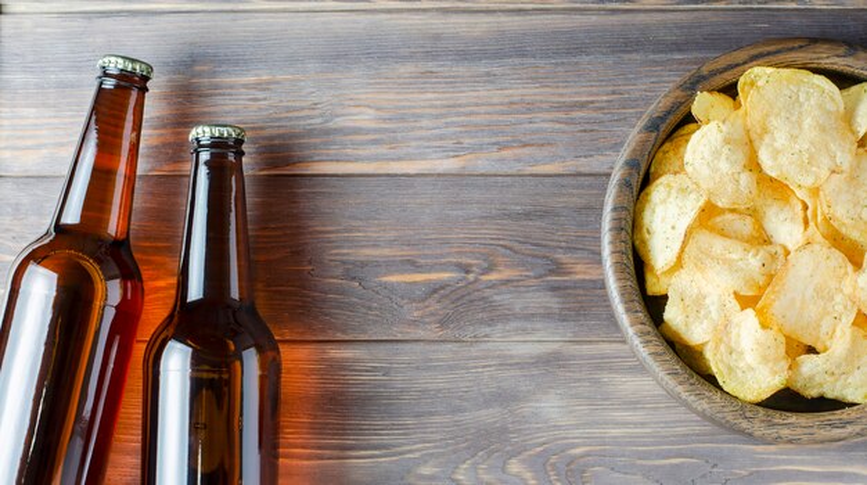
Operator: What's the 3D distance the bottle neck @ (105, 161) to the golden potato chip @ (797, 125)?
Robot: ~13.6in
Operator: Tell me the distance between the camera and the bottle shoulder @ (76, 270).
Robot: I'd estimate 26.0in.
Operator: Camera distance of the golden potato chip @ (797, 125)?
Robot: Around 25.6in.
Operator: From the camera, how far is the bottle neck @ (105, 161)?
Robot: 26.1in from the camera.
